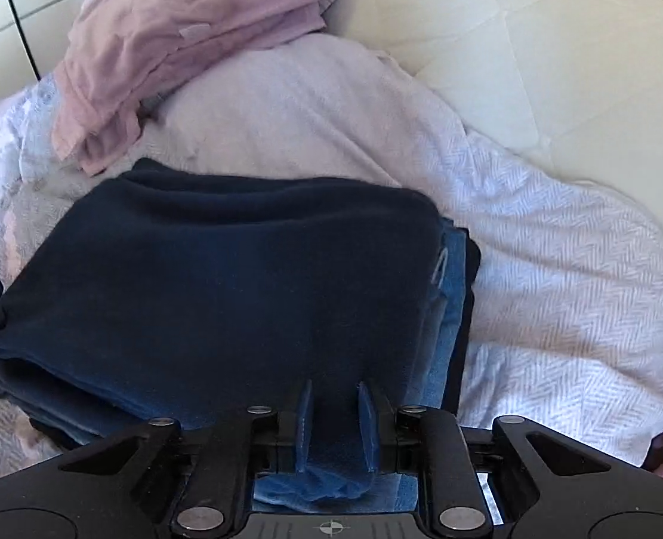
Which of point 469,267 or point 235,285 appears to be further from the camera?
point 469,267

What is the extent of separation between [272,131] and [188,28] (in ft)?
0.707

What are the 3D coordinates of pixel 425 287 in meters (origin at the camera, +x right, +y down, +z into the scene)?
(0.049, 0.009, 0.226)

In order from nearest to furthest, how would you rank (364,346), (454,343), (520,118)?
(364,346) → (454,343) → (520,118)

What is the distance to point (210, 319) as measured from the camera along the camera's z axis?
0.224 metres

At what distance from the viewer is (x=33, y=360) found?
21.4 centimetres

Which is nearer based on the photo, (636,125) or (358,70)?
(636,125)

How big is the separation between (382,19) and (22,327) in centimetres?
52.7

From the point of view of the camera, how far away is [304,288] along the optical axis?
0.225 metres

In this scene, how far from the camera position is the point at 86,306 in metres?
0.242

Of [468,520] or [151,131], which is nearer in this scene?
[468,520]

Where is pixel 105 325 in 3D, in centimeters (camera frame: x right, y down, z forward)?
(-12.9, 3.1, 22.8)

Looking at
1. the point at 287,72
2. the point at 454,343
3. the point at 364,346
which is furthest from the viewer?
the point at 287,72

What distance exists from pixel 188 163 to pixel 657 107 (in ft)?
1.632

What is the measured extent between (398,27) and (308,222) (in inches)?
14.91

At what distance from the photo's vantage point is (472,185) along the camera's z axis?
0.402 m

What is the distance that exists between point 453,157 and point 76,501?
42.1 centimetres

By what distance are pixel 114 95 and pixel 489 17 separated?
0.485 meters

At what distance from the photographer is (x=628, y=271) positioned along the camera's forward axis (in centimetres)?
28.2

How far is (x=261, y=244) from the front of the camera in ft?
0.808

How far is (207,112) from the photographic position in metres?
0.524

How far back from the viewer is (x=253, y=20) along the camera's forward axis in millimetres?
533

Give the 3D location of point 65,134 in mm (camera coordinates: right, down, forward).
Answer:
(-385, -201, 537)
